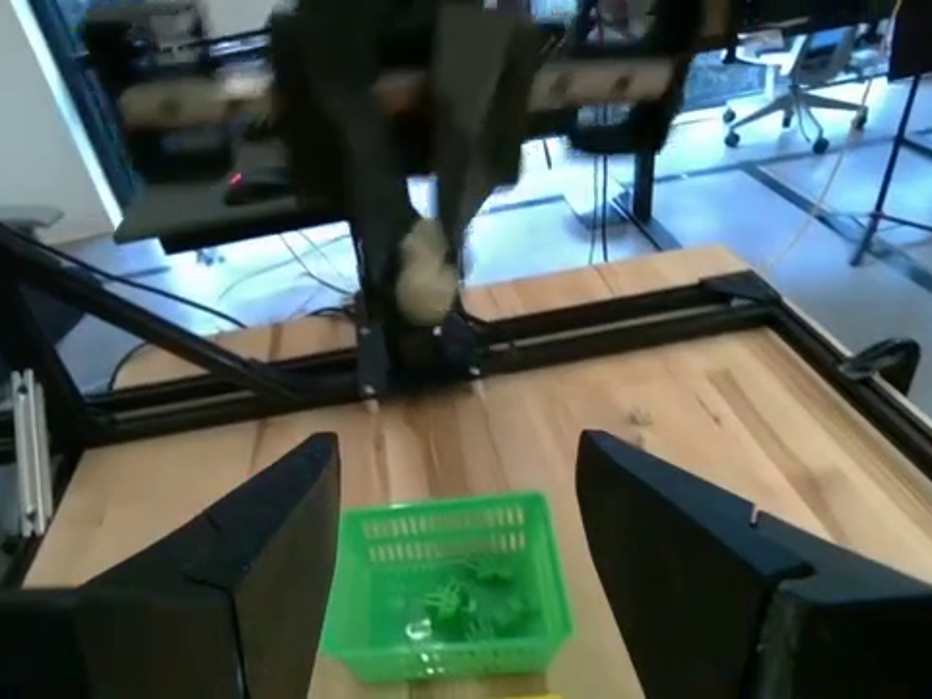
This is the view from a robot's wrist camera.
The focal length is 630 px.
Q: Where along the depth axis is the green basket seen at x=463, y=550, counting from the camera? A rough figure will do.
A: 47 cm
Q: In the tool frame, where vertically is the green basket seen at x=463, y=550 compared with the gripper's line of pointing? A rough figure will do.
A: Down: 25 cm
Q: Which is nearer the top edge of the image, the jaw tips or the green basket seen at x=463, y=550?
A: The jaw tips
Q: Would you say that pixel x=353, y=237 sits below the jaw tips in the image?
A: No
